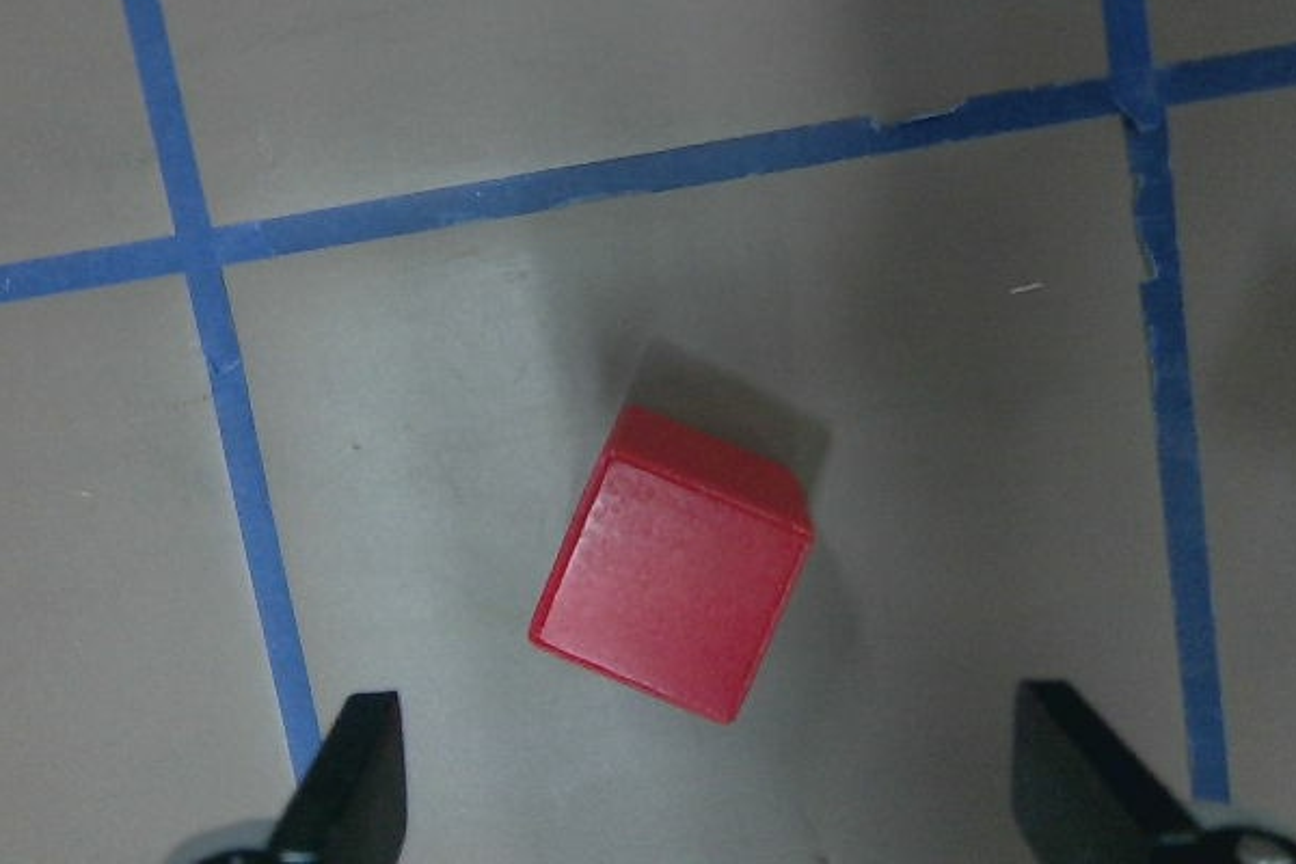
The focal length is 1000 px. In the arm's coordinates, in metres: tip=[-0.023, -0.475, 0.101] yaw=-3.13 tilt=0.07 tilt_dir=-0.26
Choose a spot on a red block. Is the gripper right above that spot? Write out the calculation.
Red block: at (692, 534)
Spot straight below the gripper: (701, 598)
Offset right in the picture ≈ -0.002 m
Offset up in the picture ≈ 0.014 m
Picture right, in the arm's axes = (cos(yaw), sin(yaw)) = (cos(-3.13), sin(-3.13)) = (-1.000, -0.012)
Picture up, in the arm's axes = (-sin(yaw), cos(yaw)) = (0.012, -1.000)
Move = offset right × picture right + offset up × picture up = -0.002 × (-1.000, -0.012) + 0.014 × (0.012, -1.000) = (0.002, -0.014) m
Target = tip + move = (-0.023, -0.475) + (0.002, -0.014) = (-0.021, -0.489) m
Distance to move = √(0.002² + (-0.014)²) = 0.014 m
Lined up (within 0.02 m)? 0.014 < 0.02, so yes
